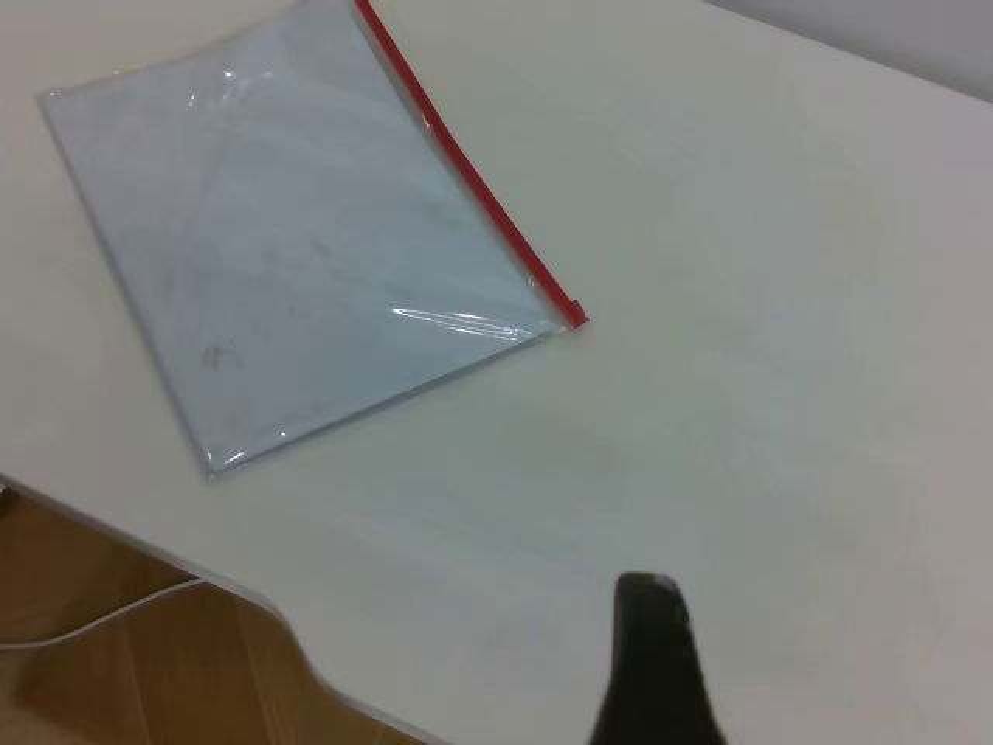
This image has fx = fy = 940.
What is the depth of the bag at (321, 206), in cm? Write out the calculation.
Real size: about 23.4 cm
Edges: (123, 288), (460, 149)
Apparent size = sqrt((460 - 123)^2 + (288 - 149)^2) = 365 px
Distance from the camera = focal length * real size / apparent size = 940 * 23.4 / 365 = 60.3 cm
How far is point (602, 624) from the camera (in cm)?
47.8
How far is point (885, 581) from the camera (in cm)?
50.3
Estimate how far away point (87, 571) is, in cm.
127.6
